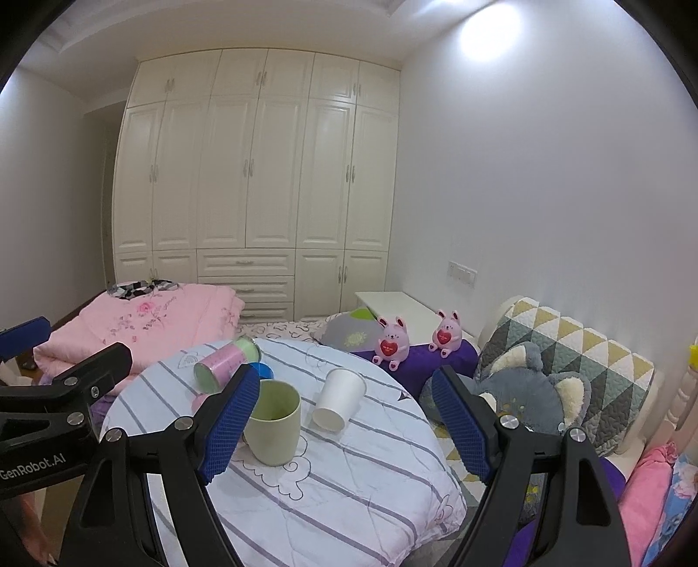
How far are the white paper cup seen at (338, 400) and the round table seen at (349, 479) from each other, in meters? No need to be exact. 0.12 m.
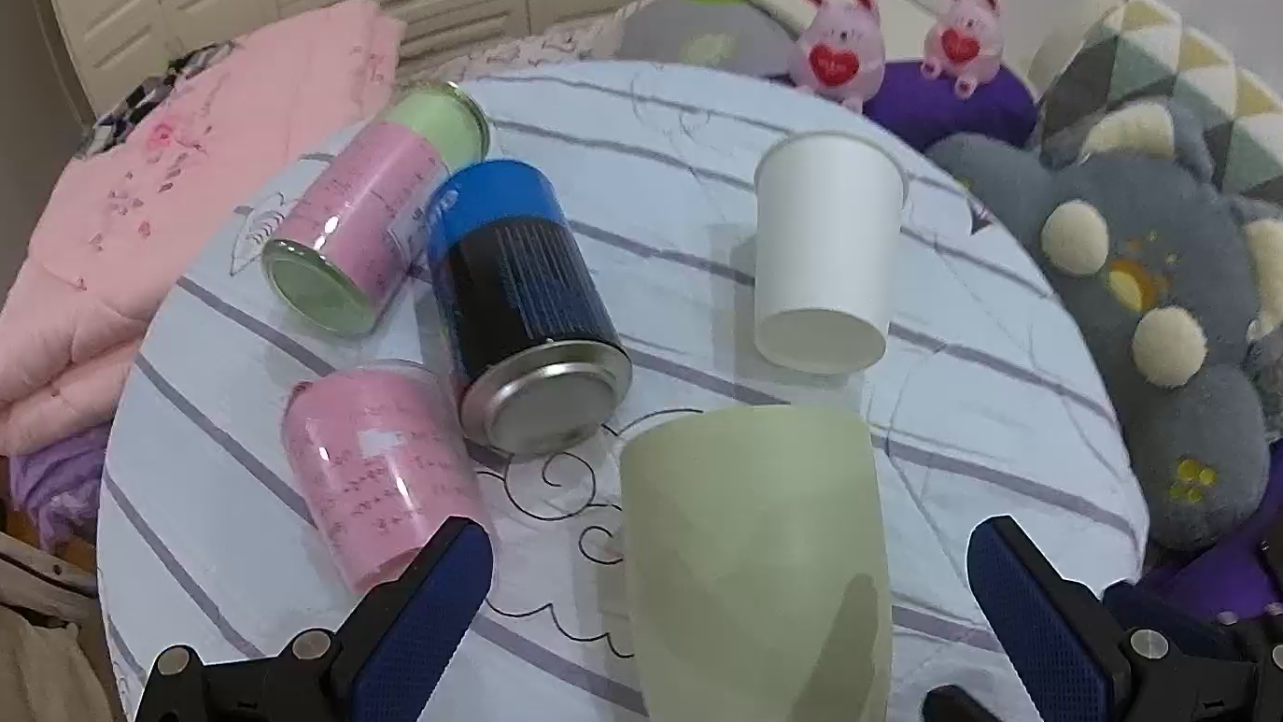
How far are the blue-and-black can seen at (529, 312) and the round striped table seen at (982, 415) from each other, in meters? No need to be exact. 0.19 m.
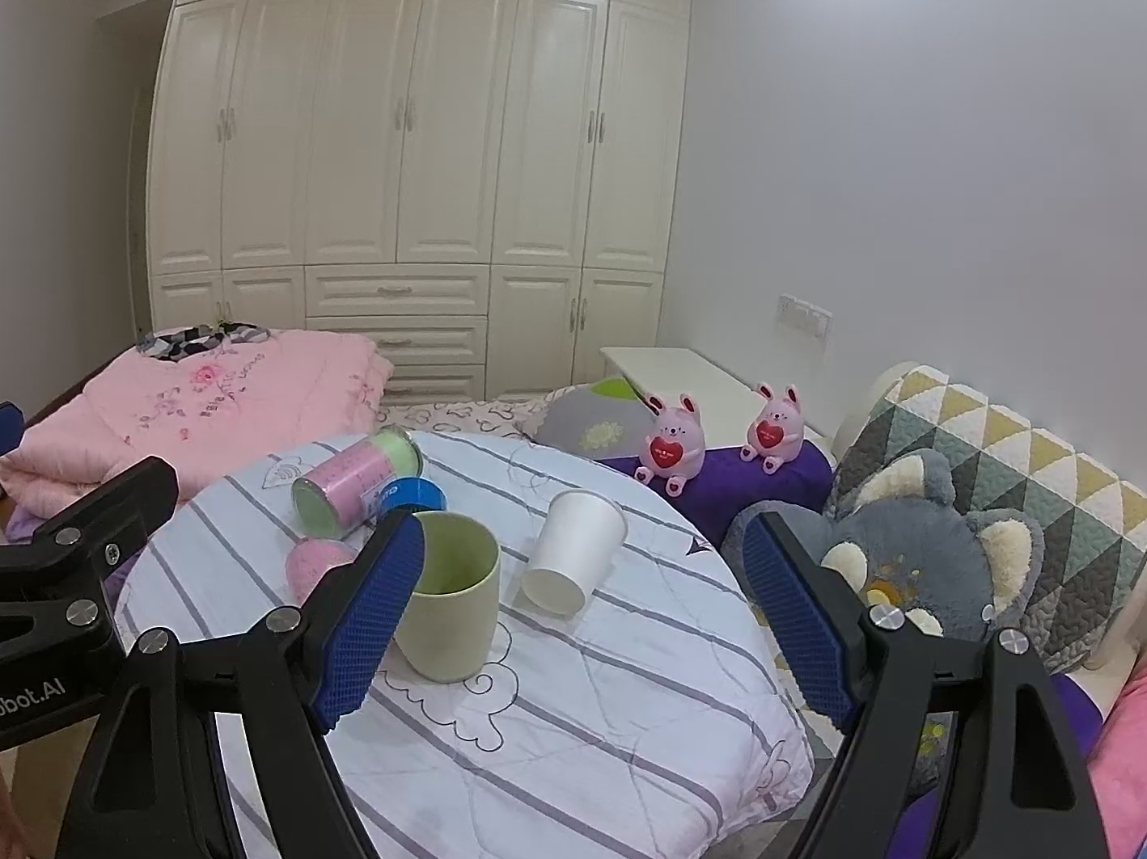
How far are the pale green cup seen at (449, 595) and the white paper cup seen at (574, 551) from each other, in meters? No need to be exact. 0.14 m.
